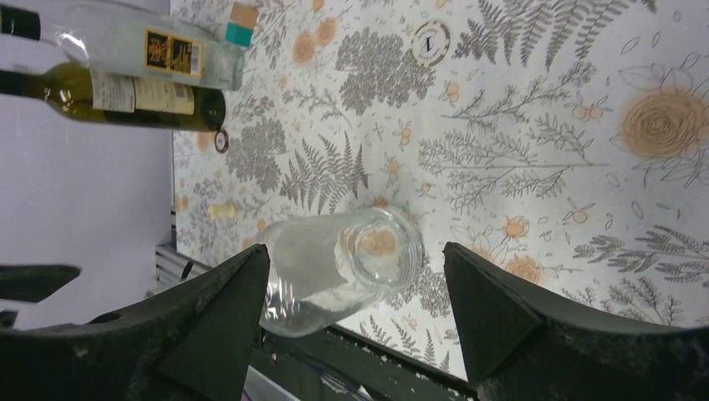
How far is the spot at pixel (423,207) from me, looking through this camera, in cm? Round it. Answer: 35
Does the spot at pixel (433,313) sit beyond the 20 centimetres mark from the camera? (yes/no) Answer: Yes.
How far into the scene is the spot at pixel (136,103), counting from the camera, in cm? Round it. Answer: 47
If I'm looking through this camera, how far away is the spot at pixel (356,189), in cm? Round it. Answer: 41
Range to the spot at pixel (363,93), in cm? Round it. Answer: 39
What's the camera's distance to the spot at pixel (89,172), in cm? Round it. Answer: 69
